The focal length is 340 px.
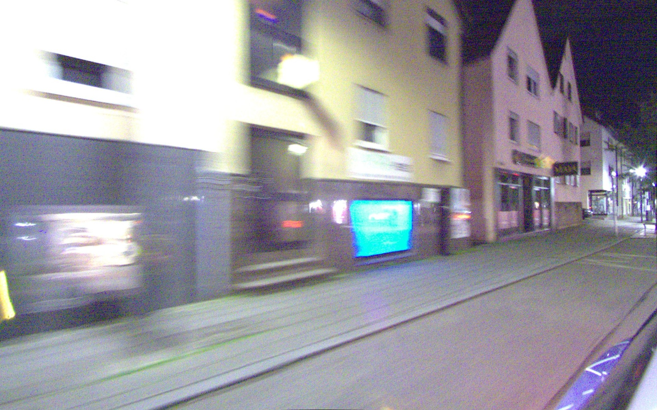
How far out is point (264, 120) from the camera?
6.12m

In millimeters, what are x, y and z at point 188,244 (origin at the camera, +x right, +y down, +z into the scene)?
(-2015, 624, 5040)

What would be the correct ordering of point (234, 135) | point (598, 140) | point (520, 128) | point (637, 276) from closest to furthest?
point (234, 135) → point (637, 276) → point (520, 128) → point (598, 140)

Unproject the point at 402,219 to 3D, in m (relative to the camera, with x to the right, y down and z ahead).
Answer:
(2.22, 0.50, 9.59)

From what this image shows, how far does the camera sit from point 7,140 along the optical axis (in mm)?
3697

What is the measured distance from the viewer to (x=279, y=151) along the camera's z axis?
7.90m

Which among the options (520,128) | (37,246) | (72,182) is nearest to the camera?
(72,182)

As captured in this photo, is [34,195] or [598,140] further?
[598,140]

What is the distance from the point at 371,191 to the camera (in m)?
7.95

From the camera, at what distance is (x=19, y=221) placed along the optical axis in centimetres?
375

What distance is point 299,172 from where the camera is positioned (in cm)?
746

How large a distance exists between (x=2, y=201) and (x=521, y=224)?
1753 cm

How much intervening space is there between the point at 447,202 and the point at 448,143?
5.96 feet

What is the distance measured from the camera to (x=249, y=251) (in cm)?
600

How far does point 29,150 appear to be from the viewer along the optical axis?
3.84 m

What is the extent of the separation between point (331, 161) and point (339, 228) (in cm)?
139

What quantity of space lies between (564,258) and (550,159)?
11849 mm

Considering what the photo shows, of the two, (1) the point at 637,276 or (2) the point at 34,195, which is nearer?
(2) the point at 34,195

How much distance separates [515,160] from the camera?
48.9 feet

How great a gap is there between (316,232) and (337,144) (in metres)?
1.95

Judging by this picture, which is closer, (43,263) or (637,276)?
(43,263)

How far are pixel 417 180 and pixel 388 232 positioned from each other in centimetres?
174

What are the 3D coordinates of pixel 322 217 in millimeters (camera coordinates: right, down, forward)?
(-32, 327, 6859)
